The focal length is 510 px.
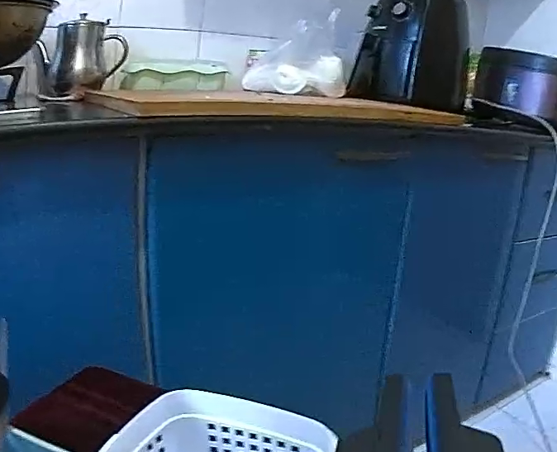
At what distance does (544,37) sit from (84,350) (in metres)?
1.501

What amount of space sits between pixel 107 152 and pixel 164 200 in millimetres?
101

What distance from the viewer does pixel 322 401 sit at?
91.1cm

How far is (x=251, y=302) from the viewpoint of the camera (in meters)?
0.768

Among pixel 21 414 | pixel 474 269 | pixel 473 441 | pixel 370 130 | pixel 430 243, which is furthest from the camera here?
pixel 474 269

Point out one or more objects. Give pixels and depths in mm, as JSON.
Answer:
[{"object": "white perforated basket", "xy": [232, 449], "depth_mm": 319}]

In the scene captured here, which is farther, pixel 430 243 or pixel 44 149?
pixel 430 243

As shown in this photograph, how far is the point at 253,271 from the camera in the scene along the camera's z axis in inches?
29.71

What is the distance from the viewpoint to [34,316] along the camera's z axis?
1.948 ft

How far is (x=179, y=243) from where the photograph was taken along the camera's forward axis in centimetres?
68.1

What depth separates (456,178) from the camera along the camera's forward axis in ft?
3.059

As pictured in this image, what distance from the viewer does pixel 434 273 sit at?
976 millimetres

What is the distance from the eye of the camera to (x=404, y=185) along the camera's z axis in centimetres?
86.6

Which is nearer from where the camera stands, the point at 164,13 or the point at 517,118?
the point at 164,13

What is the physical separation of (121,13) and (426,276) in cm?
85.9

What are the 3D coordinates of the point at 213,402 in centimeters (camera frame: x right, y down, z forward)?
(-4.6, 11.3, 31.8)

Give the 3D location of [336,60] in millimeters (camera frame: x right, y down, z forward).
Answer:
(106, -335, 990)

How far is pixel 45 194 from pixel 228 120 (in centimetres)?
25.1
